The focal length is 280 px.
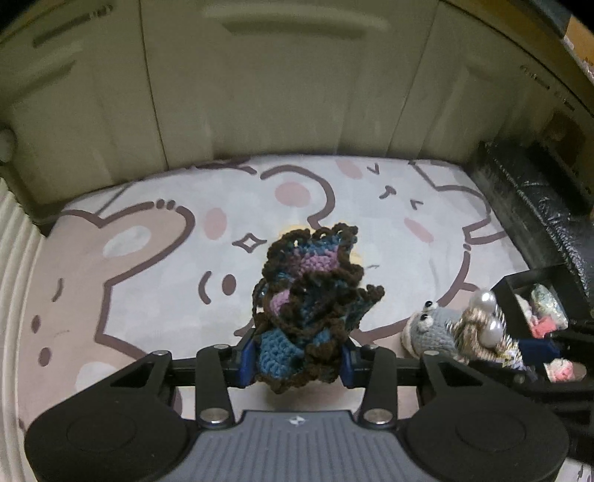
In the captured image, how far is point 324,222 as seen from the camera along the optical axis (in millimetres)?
327

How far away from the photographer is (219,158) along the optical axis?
0.365 m

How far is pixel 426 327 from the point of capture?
0.680 feet

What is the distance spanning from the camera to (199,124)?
0.310 metres

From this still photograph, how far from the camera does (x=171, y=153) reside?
334 millimetres

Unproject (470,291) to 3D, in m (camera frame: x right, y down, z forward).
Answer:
(0.216, 0.026, 0.294)

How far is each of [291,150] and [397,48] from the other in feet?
0.717

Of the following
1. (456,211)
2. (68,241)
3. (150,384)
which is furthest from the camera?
(456,211)

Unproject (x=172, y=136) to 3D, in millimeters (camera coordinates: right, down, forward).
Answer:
(-164, -178, 311)

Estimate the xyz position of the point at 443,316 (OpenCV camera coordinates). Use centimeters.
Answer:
(12.6, 4.0, 21.2)

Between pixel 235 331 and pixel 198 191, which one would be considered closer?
pixel 235 331

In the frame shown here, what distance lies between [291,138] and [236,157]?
8.4 centimetres

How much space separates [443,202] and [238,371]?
40.8cm

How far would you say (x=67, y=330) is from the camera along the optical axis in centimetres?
21.9

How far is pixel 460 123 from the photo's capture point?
1.234 feet

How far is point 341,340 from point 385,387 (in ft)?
0.144

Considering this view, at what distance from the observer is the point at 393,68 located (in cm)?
28.4

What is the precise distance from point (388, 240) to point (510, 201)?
0.886 feet

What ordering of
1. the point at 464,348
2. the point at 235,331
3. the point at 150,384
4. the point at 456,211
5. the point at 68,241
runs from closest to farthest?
the point at 150,384 < the point at 464,348 < the point at 235,331 < the point at 68,241 < the point at 456,211

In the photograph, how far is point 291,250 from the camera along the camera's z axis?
0.132 m

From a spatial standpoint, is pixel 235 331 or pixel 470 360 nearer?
pixel 470 360

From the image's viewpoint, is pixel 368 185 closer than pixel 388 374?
No

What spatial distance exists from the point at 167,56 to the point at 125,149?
5.68 inches
